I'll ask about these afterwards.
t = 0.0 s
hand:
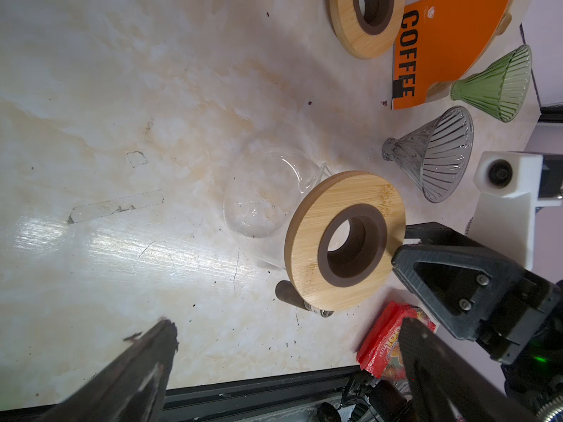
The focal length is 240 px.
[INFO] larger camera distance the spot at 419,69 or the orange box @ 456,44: the spot at 419,69
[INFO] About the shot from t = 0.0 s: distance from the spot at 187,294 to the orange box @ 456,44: 38 centimeters
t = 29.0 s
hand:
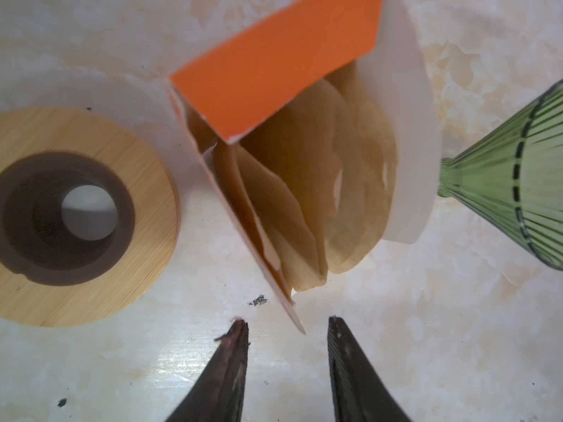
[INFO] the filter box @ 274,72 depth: 5 centimeters
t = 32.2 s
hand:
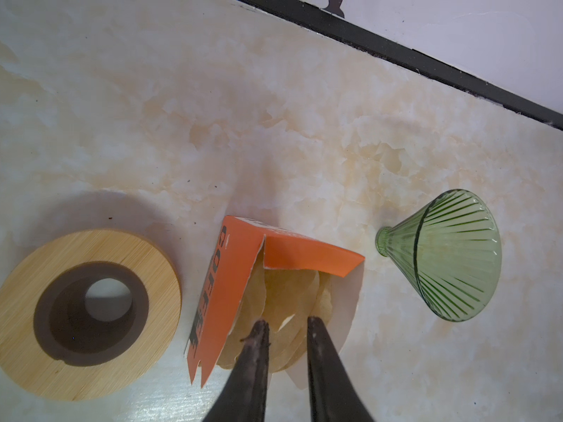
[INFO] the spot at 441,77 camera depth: 30 centimeters
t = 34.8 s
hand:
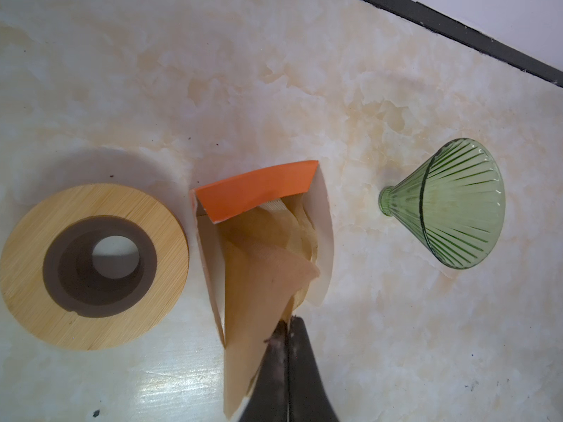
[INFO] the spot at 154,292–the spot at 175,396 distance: 10 centimeters
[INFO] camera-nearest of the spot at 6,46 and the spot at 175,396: the spot at 6,46
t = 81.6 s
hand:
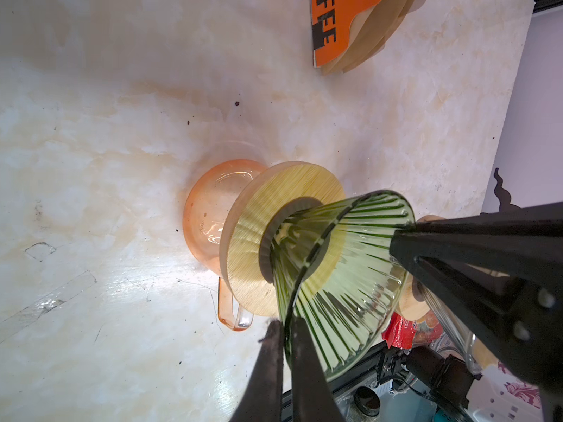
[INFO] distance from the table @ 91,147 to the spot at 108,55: 6 centimeters
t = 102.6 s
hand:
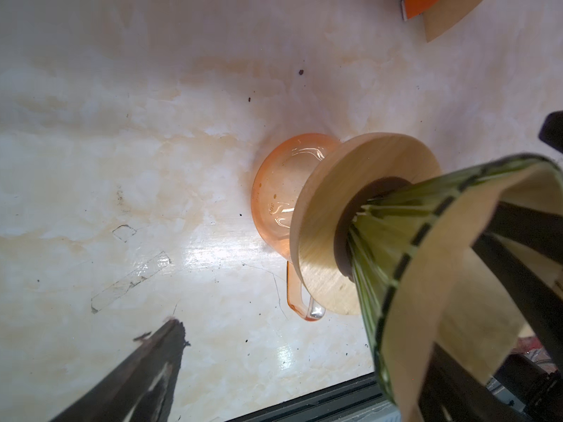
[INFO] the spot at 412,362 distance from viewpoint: 7 centimeters
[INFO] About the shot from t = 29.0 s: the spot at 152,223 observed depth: 12 centimeters
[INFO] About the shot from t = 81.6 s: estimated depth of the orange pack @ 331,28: 22 centimeters
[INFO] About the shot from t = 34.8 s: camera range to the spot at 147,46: 17 centimeters
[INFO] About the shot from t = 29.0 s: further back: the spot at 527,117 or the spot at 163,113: the spot at 163,113
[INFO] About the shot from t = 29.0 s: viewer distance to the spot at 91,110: 13 centimeters
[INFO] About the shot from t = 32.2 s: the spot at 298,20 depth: 23 centimeters
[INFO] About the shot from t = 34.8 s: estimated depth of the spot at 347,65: 23 centimeters
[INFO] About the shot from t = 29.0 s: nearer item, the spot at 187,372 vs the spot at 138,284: the spot at 138,284
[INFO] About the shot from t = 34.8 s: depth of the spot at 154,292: 16 centimeters
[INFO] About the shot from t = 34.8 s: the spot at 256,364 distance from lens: 9 centimeters
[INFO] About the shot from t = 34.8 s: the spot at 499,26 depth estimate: 30 centimeters
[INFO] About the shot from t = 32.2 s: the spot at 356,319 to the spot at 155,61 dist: 29 centimeters
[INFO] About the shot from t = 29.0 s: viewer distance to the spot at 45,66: 13 centimeters
